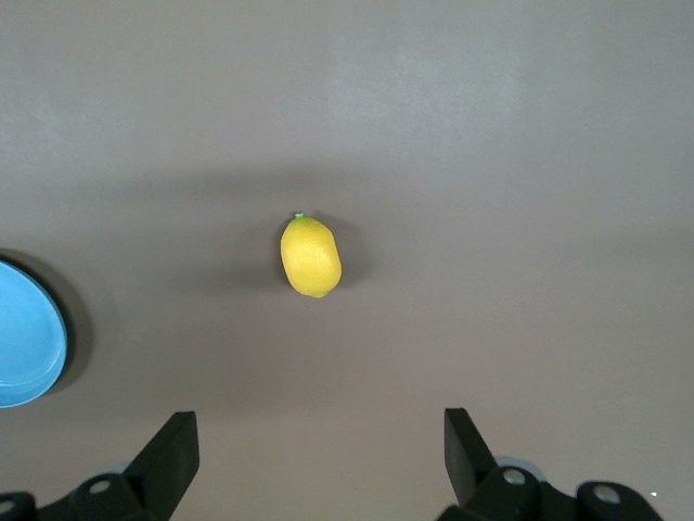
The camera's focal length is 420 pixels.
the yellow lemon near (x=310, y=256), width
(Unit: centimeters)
6.1 centimeters
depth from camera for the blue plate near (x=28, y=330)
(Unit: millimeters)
500 millimeters
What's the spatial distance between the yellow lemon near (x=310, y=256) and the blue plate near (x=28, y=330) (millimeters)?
365 millimeters
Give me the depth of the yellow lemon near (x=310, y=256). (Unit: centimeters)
42.7 centimeters
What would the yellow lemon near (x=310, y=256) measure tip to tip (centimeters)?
9.3 centimeters
